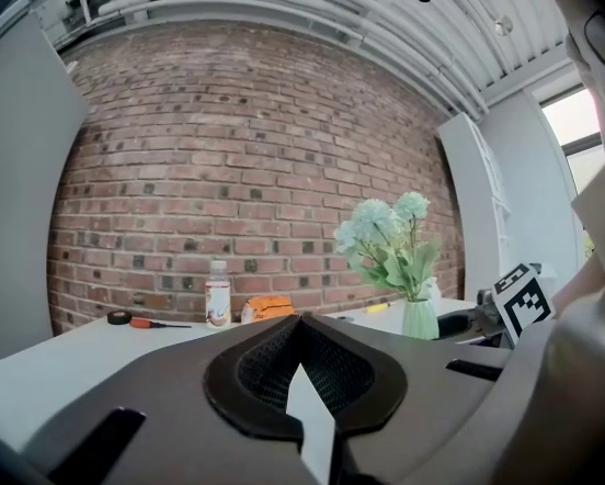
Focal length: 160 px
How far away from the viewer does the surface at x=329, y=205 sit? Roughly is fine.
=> 603 millimeters
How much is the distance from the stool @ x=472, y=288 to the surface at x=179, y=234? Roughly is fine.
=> I can't spot any stool.
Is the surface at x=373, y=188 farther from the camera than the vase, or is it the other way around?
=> the surface at x=373, y=188
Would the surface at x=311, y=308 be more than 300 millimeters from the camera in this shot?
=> yes
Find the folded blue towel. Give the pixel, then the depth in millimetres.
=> There isn't a folded blue towel in this view.
